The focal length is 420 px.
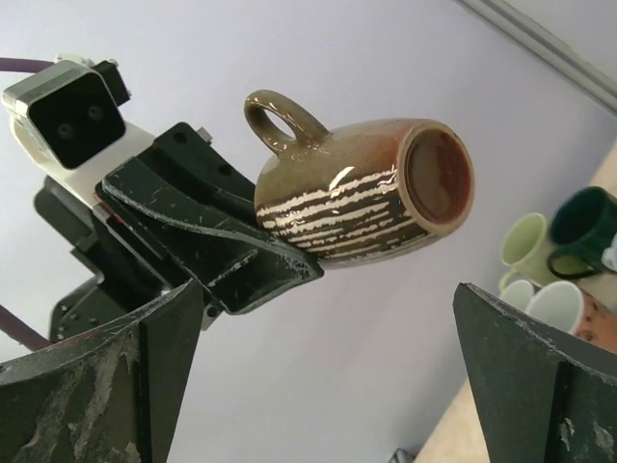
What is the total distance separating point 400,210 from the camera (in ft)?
0.466

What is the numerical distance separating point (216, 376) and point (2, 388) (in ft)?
2.345

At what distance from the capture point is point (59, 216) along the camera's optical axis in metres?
0.307

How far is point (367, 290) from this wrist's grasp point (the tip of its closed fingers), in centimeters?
58.0

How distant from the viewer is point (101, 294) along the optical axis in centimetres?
30.2

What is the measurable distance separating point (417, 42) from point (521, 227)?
1.098ft

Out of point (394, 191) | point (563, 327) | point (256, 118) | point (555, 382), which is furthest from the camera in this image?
point (563, 327)

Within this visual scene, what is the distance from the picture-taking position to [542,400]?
83mm

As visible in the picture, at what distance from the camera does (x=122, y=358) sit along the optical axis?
0.095m

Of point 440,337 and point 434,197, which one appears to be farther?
point 440,337

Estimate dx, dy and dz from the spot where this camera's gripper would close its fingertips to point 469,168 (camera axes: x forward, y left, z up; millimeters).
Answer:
(4, -53, 45)

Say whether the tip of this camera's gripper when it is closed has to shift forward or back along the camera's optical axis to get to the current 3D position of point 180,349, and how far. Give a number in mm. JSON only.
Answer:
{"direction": "back", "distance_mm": 20}

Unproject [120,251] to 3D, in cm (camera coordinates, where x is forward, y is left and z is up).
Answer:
(31.6, 13.7, -1.5)

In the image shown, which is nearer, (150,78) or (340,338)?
(150,78)

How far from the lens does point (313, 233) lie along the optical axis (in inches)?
6.79

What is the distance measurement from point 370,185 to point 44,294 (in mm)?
725

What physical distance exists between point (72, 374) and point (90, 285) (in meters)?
0.263

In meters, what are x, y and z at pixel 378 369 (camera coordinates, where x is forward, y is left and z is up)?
(0.736, -0.126, -0.247)

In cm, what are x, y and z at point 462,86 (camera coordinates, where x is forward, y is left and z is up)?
(66.8, -25.4, 23.9)

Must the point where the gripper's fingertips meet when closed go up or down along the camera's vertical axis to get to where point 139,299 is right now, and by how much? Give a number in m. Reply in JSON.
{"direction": "down", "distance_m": 0.028}

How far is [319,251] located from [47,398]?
0.386 feet

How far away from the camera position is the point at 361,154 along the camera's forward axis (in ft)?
0.495

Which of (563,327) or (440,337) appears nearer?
(563,327)

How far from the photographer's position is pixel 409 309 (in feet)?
2.366

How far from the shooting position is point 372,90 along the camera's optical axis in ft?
2.189

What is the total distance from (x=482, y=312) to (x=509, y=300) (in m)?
0.494

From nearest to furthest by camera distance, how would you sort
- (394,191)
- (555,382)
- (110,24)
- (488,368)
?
(555,382)
(488,368)
(394,191)
(110,24)
